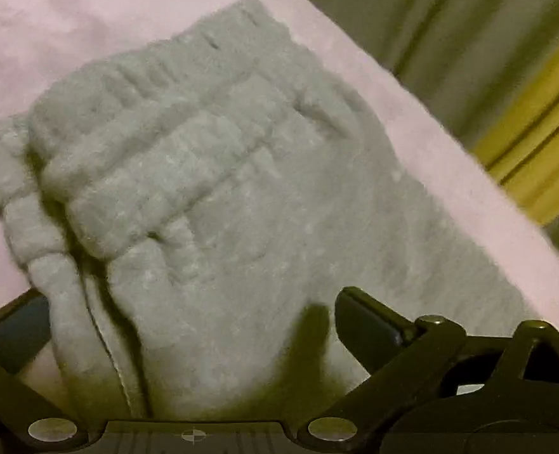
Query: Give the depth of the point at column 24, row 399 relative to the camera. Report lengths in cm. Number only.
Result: 6.5
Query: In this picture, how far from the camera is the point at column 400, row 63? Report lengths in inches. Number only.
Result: 43.2
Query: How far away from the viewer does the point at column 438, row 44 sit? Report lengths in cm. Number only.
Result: 103.2
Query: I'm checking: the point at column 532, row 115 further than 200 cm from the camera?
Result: no
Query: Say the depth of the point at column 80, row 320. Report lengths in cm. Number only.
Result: 12.1
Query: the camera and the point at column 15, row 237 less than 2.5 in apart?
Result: no
